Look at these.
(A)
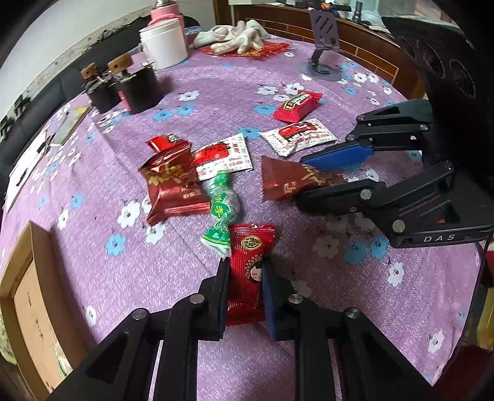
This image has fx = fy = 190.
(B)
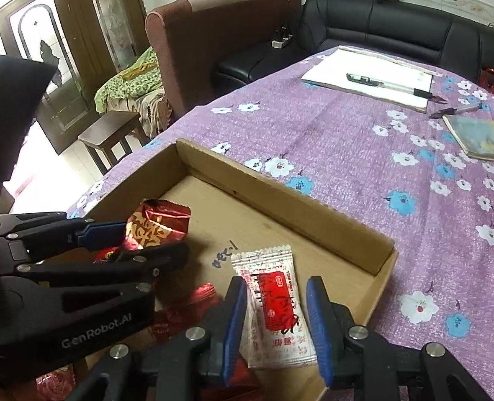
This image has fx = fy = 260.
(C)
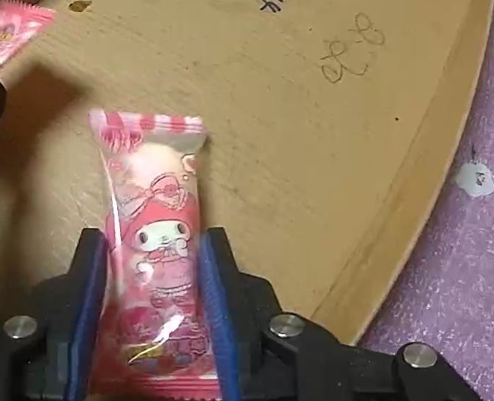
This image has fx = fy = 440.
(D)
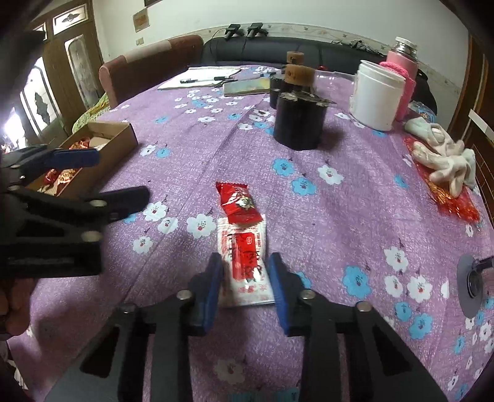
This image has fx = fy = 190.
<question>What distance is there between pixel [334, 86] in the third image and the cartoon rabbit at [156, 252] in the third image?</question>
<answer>Around 10.5 centimetres.</answer>
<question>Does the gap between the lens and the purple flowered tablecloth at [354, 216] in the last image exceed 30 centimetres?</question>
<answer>nope</answer>
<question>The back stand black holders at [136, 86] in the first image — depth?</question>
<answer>Its depth is about 17.3 centimetres.</answer>
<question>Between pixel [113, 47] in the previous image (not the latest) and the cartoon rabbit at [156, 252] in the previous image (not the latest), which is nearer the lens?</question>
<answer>the cartoon rabbit at [156, 252] in the previous image (not the latest)</answer>
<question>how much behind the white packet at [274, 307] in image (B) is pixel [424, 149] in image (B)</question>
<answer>Around 8.4 centimetres, I think.</answer>
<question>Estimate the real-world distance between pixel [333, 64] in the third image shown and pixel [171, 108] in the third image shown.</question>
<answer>Best guess: 7.4 centimetres.</answer>
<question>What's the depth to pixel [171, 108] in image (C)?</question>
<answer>The depth is 16.8 centimetres.</answer>
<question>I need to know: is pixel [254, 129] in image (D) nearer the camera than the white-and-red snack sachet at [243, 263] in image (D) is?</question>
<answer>nope</answer>
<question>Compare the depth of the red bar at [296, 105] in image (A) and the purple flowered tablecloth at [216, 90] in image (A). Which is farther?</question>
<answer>The purple flowered tablecloth, it's more distant.</answer>
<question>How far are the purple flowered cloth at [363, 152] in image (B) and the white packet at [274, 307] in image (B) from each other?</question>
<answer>Roughly 17.4 centimetres.</answer>
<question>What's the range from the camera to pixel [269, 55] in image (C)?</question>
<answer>Roughly 18.4 centimetres.</answer>
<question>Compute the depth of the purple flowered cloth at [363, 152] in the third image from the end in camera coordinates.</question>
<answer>Depth: 23.0 centimetres.</answer>
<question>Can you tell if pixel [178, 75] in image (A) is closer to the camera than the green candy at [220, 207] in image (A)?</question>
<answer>nope</answer>
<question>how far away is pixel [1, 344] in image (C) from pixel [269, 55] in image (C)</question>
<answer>Roughly 15.6 centimetres.</answer>
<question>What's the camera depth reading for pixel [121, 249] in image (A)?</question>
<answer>13.5 centimetres, roughly.</answer>
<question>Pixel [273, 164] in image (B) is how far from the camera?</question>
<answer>23.0 centimetres, roughly.</answer>
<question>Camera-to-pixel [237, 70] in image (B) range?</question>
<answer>It's 109.9 centimetres away.</answer>
